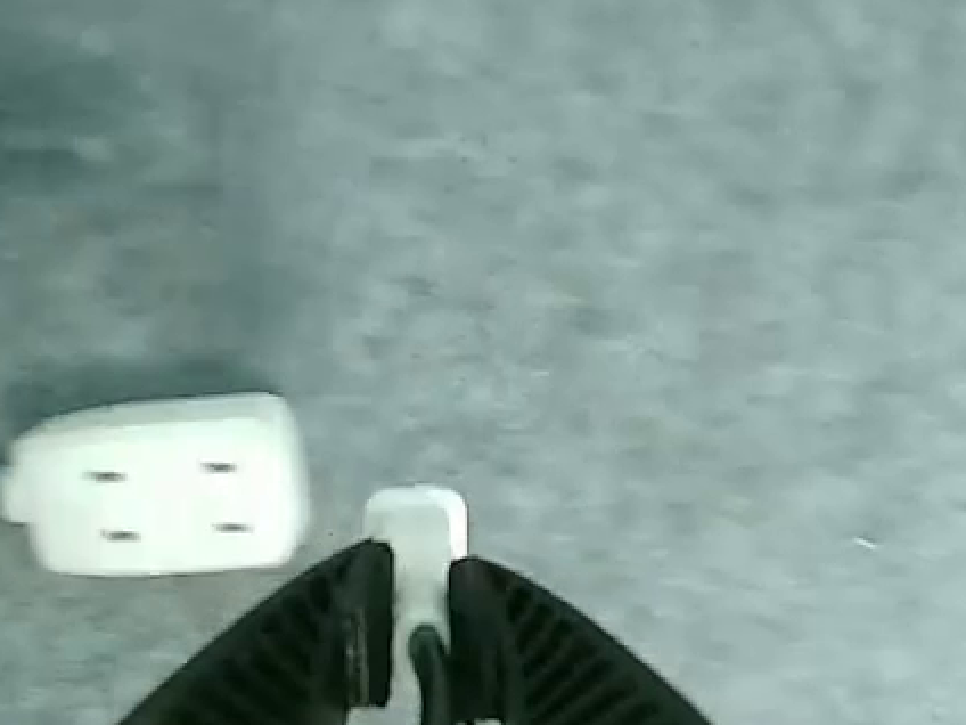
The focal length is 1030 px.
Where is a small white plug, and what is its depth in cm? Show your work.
Pixel: (187, 482)
Opposite edges: (144, 402), (157, 572)
Size in pixels = √((157 - 144)² + (572 - 402)²) = 170 px
Actual size ≈ 3.3 cm
Depth = focal length · actual size / size in pixels = 1030 · 3.3 / 170 = 20.0 cm
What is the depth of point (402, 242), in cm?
20.2
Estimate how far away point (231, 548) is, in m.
0.198
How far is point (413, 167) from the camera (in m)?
0.199
